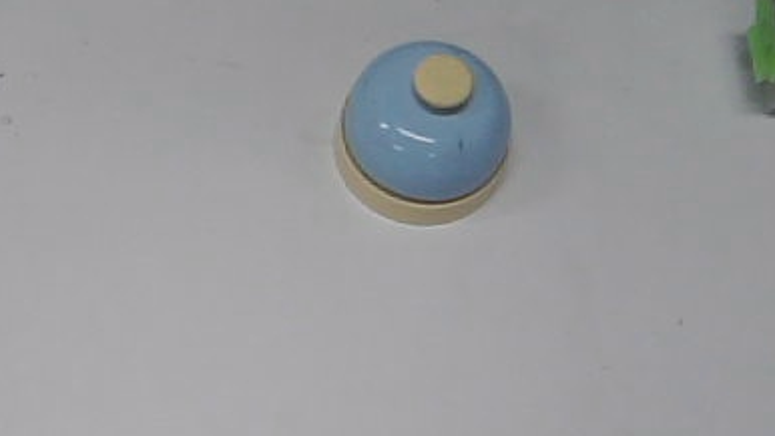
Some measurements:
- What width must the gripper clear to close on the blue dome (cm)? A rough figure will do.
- About 6 centimetres
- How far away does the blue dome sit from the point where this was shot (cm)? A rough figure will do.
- About 33 centimetres
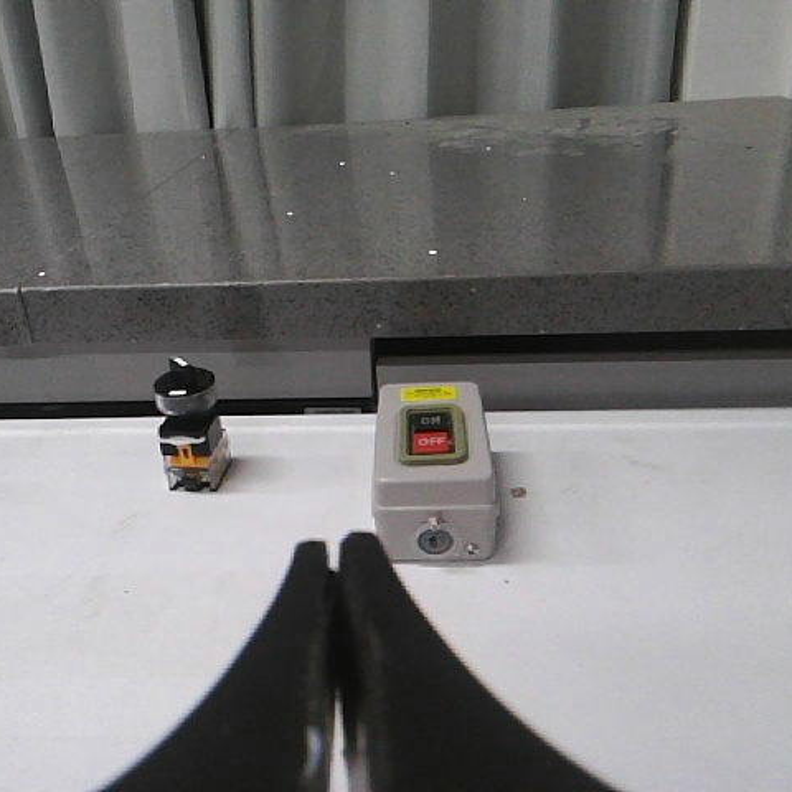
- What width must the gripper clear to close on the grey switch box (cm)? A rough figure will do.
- About 6 centimetres
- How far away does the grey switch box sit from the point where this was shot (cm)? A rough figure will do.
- About 38 centimetres
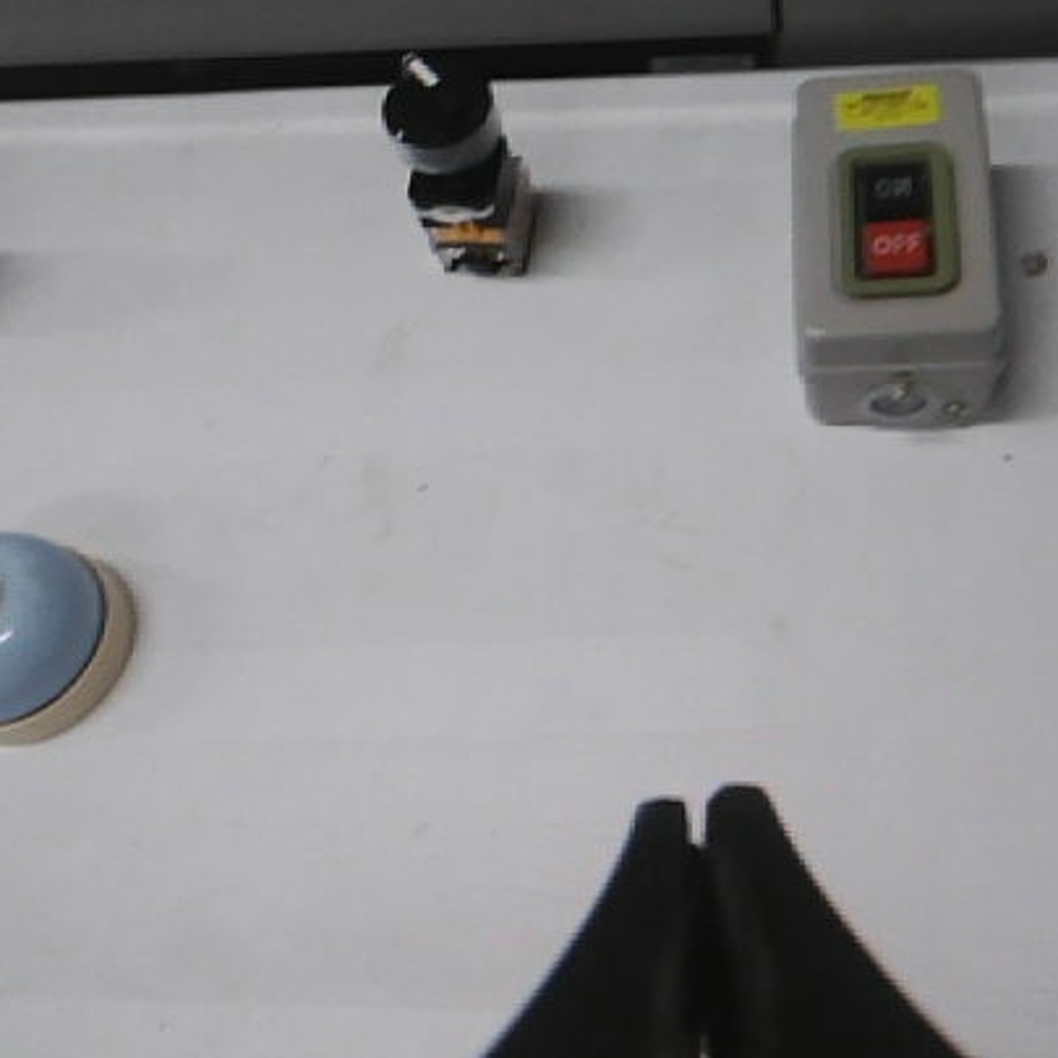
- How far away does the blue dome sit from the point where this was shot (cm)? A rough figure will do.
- About 36 centimetres
